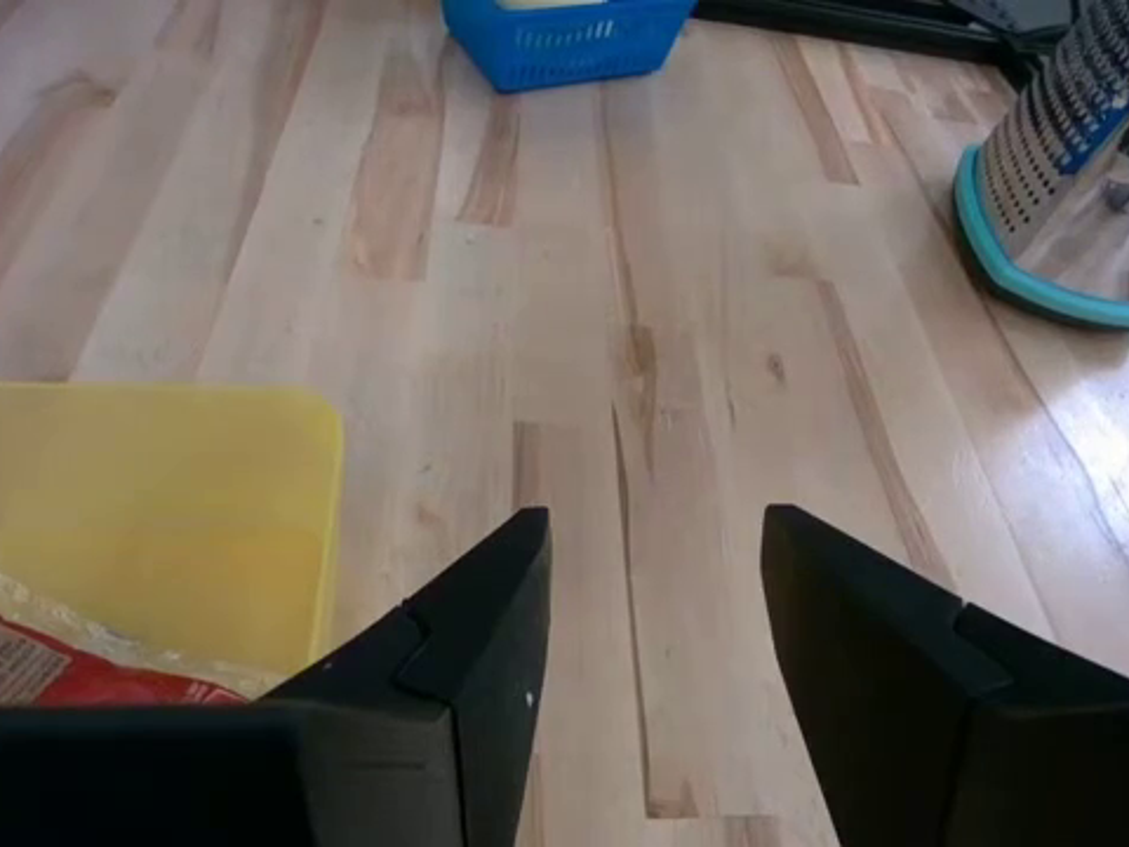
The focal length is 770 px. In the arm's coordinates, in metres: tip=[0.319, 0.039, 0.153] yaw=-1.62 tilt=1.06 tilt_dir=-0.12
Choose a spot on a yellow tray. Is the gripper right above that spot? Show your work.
Yellow tray: pixel (142, 495)
Where the gripper would land: (569, 820)
Gap right in the image ≈ -0.151 m
Gap up in the image ≈ 0.090 m
Image right, in the arm's axes = (cos(yaw), sin(yaw)) = (cos(-1.62), sin(-1.62)) = (-0.049, -0.999)
Image up, in the arm's axes = (-sin(yaw), cos(yaw)) = (0.999, -0.049)
Move = gap right × image right + gap up × image up = -0.151 × (-0.049, -0.999) + 0.090 × (0.999, -0.049) = (0.097, 0.146) m
Target = tip + move = (0.319, 0.039) + (0.097, 0.146) = (0.416, 0.185) m
Distance to move = √(0.097² + 0.146²) = 0.175 m
Lined up (within 0.02 m)? 0.175 ≥ 0.02, so no
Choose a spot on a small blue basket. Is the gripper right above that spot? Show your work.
Small blue basket: pixel (539, 48)
Where the gripper would land: (569, 820)
Gap right in the image ≈ -0.033 m
Gap up in the image ≈ 0.416 m
Image right, in the arm's axes = (cos(yaw), sin(yaw)) = (cos(-1.62), sin(-1.62)) = (-0.049, -0.999)
Image up, in the arm's axes = (-sin(yaw), cos(yaw)) = (0.999, -0.049)
Move = gap right × image right + gap up × image up = -0.033 × (-0.049, -0.999) + 0.416 × (0.999, -0.049) = (0.417, 0.013) m
Target = tip + move = (0.319, 0.039) + (0.417, 0.013) = (0.736, 0.052) m
Distance to move = √(0.417² + 0.013²) = 0.417 m
Lined up (within 0.02 m)? 0.417 ≥ 0.02, so no
